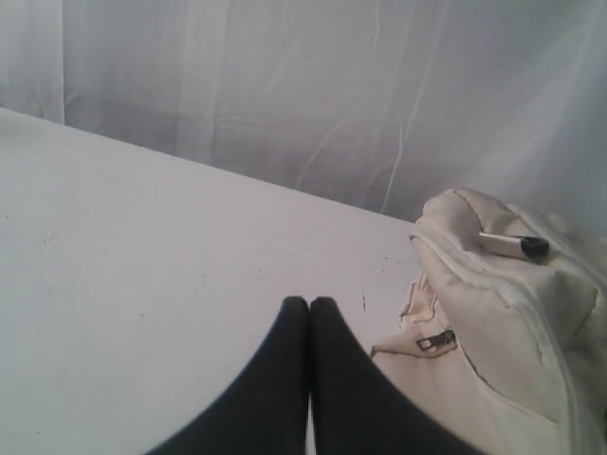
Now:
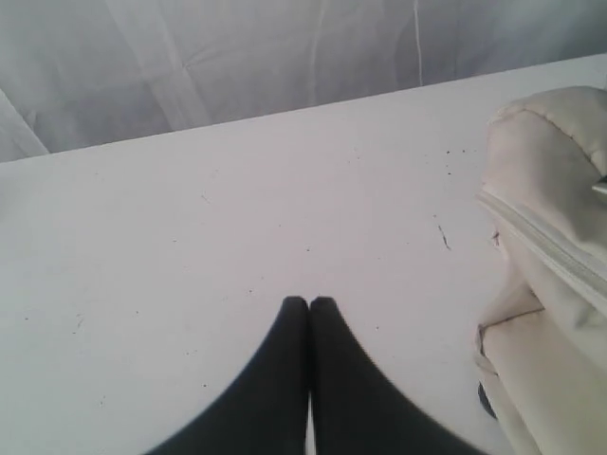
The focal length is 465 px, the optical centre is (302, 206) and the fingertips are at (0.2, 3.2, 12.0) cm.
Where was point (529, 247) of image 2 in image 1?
[433, 249]
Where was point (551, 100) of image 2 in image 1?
[472, 193]
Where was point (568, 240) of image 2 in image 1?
[457, 249]
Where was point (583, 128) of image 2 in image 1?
[484, 212]
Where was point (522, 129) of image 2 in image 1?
[450, 201]
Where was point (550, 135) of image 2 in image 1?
[465, 209]
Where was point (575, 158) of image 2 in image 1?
[475, 224]
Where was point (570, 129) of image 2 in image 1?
[477, 210]
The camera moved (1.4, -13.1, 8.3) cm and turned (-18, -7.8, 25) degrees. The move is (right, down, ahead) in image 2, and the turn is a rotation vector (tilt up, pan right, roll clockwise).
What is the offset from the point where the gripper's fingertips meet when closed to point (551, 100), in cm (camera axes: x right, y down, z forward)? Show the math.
Same point in image 1: (472, 193)
Lens distortion: small
Corrected for the turn = (472, 193) rotated by (18, 7.8, -25) degrees = (506, -61)
Disparity in y = -61 - 100 = -161 px
Pixels from centre = -61 - 206 = -267 px
Depth = (focal length * move down - pixels from centre * move ahead) / disparity = (465 * (-13.1) - (-267) * 8.3) / (-161) = (-6091.5 - (-2216.1)) / (-161) = -3875.4 / (-161) = 24.1 cm
Right of the camera ~ 12.8 cm
Down from the camera ~ -5.4 cm
Offset = (right, down, depth) - fingertips = (12.8, -5.4, 24.1) - (0.2, 3.2, 12.0) = (12.6, -8.6, 12.1) cm
Between the fingers? no
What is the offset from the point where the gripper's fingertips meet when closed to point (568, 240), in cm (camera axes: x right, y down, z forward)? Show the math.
Same point in image 1: (457, 249)
Lens distortion: small
Corrected for the turn = (457, 249) rotated by (18, 7.8, -25) degrees = (509, 11)
Disparity in y = 11 - 240 = -229 px
Pixels from centre = 11 - 206 = -195 px
Depth = (focal length * move down - pixels from centre * move ahead) / disparity = (465 * (-13.1) - (-195) * 8.3) / (-229) = (-6091.5 - (-1618.5)) / (-229) = -4473 / (-229) = 19.5 cm
Right of the camera ~ 11.0 cm
Down from the camera ~ 1.4 cm
Offset = (right, down, depth) - fingertips = (11.0, 1.4, 19.5) - (0.2, 3.2, 12.0) = (10.8, -1.8, 7.5) cm
Between the fingers? no
